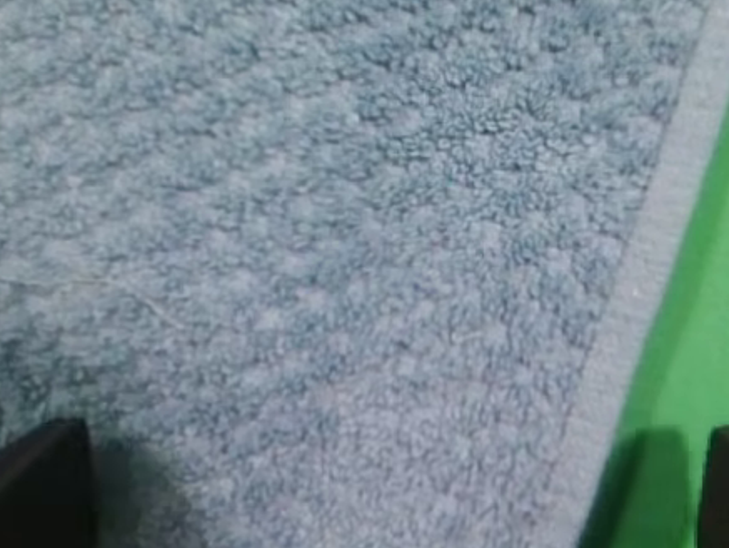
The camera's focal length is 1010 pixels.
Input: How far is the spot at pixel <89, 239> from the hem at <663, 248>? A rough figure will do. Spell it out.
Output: seventy-nine millimetres
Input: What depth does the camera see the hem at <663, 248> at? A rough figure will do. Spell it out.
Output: one hundred thirty-nine millimetres
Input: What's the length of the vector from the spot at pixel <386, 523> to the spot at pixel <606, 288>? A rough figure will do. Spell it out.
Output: forty-five millimetres
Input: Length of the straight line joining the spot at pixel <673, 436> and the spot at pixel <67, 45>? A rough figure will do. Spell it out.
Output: one hundred millimetres
